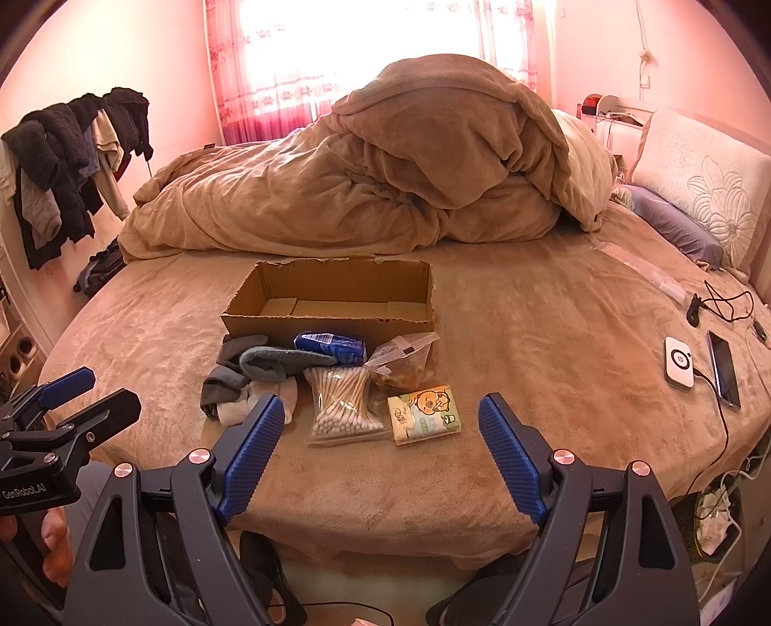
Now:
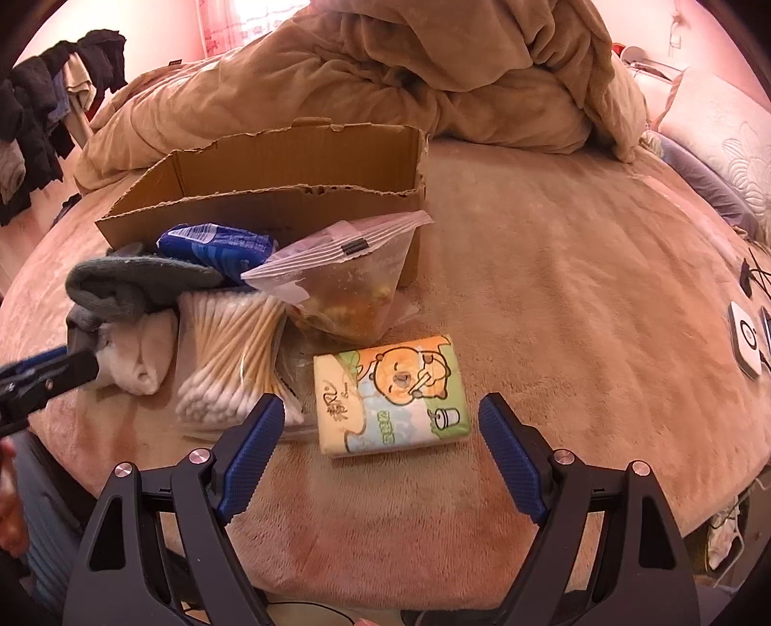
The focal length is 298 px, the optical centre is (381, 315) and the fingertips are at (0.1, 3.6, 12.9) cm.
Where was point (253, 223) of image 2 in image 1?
[348, 332]
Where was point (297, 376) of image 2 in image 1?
[374, 409]
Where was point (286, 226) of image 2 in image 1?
[366, 335]
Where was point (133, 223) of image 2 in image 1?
[257, 322]
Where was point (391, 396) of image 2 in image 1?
[425, 411]
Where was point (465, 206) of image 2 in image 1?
[459, 308]
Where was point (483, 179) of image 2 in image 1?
[471, 283]
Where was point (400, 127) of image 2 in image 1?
[417, 260]
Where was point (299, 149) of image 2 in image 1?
[354, 273]
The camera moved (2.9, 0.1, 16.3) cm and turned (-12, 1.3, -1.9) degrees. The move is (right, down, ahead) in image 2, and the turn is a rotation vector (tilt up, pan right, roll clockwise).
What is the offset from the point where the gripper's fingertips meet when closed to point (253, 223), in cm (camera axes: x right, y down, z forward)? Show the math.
Match in image 1: (348, 332)
Lens distortion: too large to triangulate
Depth: about 14.4 cm
Right of the camera: about -6.9 cm
Down from the camera: about -5.0 cm
From the fingertips = (right, down, depth) - fingertips = (-6.9, -5.0, 14.4) - (0.1, 3.6, 12.9) = (-7.0, -8.6, 1.5) cm
Is that point where the fingertips would close? no
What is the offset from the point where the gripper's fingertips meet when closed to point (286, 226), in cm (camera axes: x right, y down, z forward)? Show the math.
Match in image 1: (366, 335)
Lens distortion: too large to triangulate
Depth: about 14.6 cm
Right of the camera: about -5.0 cm
Down from the camera: about -4.7 cm
From the fingertips = (right, down, depth) - fingertips = (-5.0, -4.7, 14.6) - (0.1, 3.6, 12.9) = (-5.1, -8.3, 1.7) cm
Is that point where the fingertips would close? no
